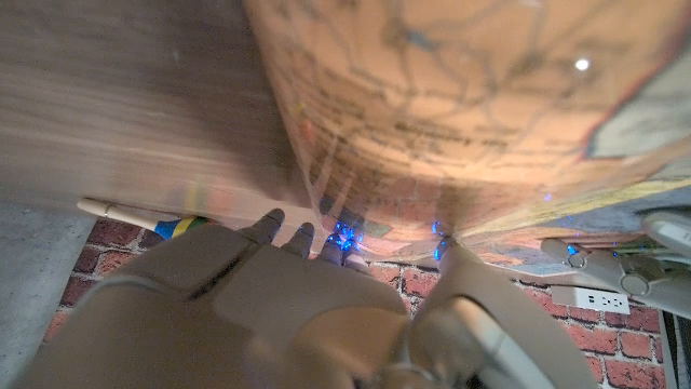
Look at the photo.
Question: How far does point <99, 252> sit from point <76, 259>?
[1] 4.7 centimeters
[2] 11.5 centimeters
[3] 7.3 centimeters
[4] 18.1 centimeters
Answer: [3] 7.3 centimeters

Question: Say the depth of point <99, 252>.
[1] 61.9 centimeters
[2] 38.5 centimeters
Answer: [1] 61.9 centimeters

Question: Tell me how far into the scene point <76, 259> sits, measured from the camera.
[1] 102.2 centimeters
[2] 62.7 centimeters
Answer: [2] 62.7 centimeters

